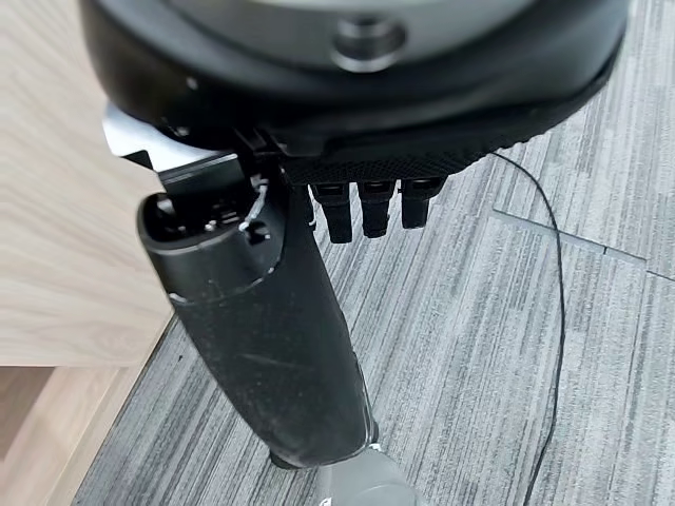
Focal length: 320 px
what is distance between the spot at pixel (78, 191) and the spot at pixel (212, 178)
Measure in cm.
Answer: 37.6 cm
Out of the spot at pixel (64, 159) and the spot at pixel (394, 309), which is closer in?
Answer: The spot at pixel (64, 159)
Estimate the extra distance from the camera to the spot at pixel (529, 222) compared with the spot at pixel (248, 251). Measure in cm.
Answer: 57.7 cm
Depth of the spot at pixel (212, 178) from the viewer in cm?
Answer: 6.9 cm
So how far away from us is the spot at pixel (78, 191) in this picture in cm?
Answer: 34.2 cm
